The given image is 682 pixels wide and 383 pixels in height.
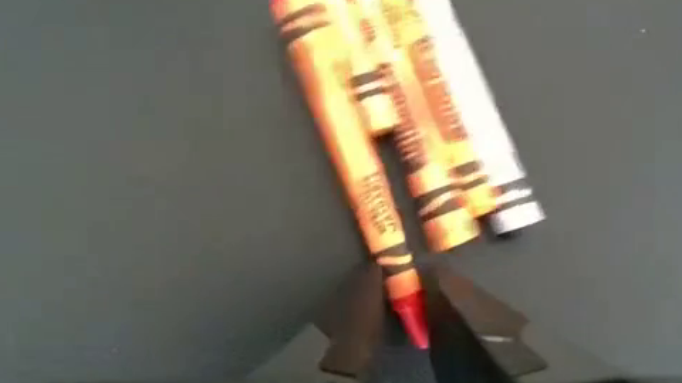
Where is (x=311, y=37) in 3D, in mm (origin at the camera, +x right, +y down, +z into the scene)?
(-7, -39, 119)

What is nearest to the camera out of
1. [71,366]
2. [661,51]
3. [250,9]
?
[71,366]

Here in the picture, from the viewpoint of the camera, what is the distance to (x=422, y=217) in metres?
0.121

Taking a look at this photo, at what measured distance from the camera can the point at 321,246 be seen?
4.52 inches

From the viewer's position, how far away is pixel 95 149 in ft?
0.365

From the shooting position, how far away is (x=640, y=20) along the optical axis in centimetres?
14.9

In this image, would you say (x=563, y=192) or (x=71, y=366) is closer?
(x=71, y=366)

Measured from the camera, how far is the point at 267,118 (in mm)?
120

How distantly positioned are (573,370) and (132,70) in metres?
0.114

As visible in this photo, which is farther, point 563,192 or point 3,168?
point 563,192

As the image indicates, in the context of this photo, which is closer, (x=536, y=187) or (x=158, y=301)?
(x=158, y=301)

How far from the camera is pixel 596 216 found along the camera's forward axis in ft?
0.426

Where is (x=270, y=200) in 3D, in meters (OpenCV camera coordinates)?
(-0.017, 0.002, 0.116)

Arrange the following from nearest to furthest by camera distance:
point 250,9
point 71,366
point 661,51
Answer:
point 71,366, point 250,9, point 661,51

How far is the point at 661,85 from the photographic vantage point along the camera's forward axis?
0.145m

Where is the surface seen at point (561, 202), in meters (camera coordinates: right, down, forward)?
(0.063, 0.003, 0.129)

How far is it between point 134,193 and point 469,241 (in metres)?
0.085

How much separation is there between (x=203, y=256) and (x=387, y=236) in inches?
1.72

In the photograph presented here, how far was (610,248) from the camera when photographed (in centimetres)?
12.8

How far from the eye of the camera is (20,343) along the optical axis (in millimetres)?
99

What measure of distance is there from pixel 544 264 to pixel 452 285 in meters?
0.048

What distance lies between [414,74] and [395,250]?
1.83 inches

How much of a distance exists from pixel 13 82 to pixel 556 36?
5.82 inches
